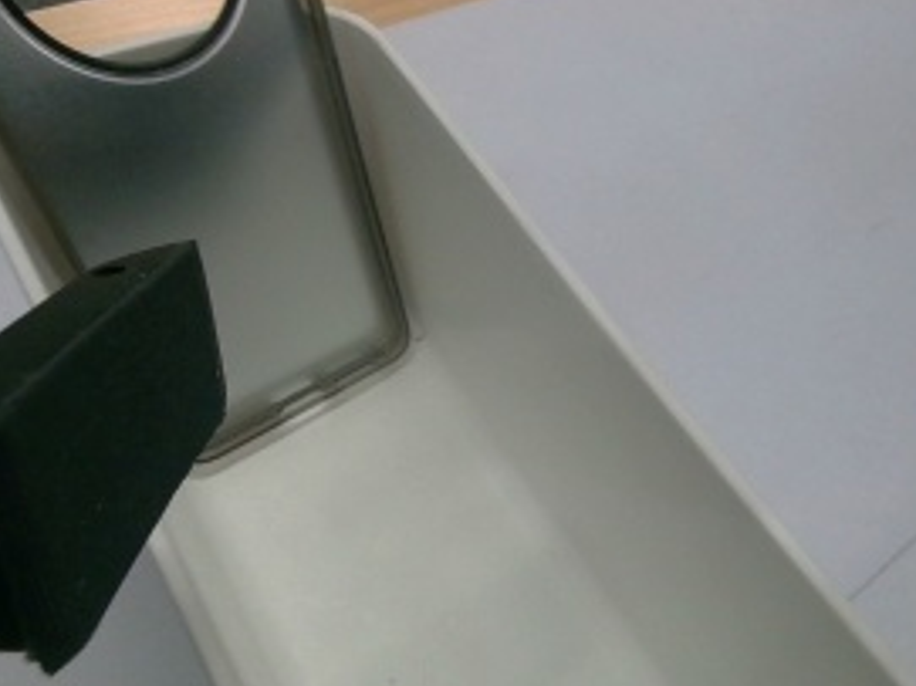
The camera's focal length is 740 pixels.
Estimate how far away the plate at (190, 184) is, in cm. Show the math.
True span ≈ 8.0 cm
Edges: (29, 205), (336, 65)
Span in the image = √((336 − 29)² + (205 − 65)²) = 337 px
Depth = focal length × true span / span in the image = 740 × 8.0 / 337 = 17.6 cm
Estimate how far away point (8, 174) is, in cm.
15.9
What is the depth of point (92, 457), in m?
0.067
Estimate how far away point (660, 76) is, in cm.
34.9
